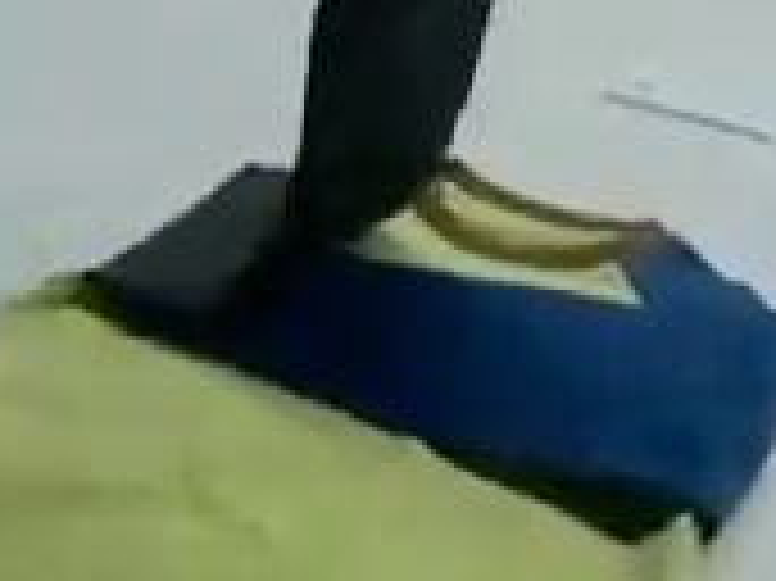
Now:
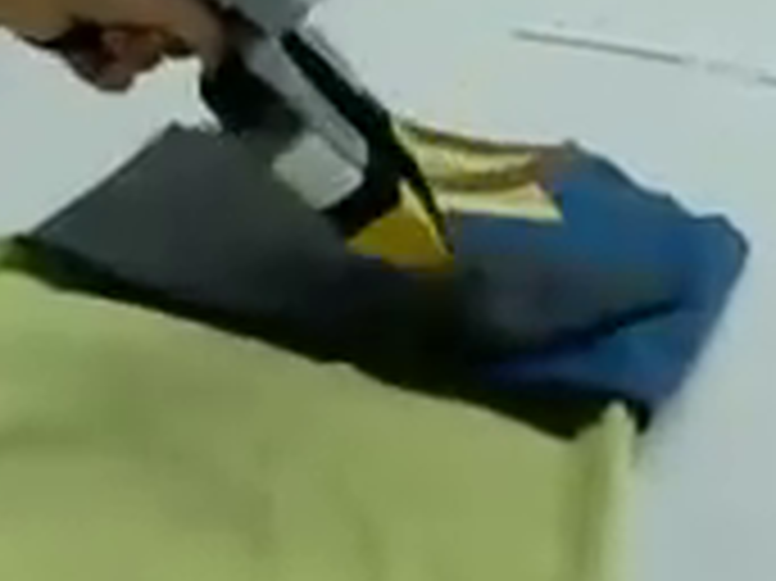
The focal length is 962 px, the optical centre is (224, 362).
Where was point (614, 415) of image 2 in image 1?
[680, 524]
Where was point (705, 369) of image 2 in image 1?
[771, 479]
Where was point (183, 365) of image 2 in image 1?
[245, 425]
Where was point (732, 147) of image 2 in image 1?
out of view
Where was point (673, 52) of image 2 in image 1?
[757, 126]
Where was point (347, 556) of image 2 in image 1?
out of view
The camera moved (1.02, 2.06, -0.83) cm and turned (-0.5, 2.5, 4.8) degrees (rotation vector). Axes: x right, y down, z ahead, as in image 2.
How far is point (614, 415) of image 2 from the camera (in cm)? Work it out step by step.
Same point in image 1: (680, 524)
Lens distortion: too large to triangulate
Depth ≈ 31.5 cm
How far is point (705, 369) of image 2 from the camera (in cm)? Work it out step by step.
Same point in image 1: (771, 479)
Lens distortion: too large to triangulate
Depth ≈ 34.3 cm
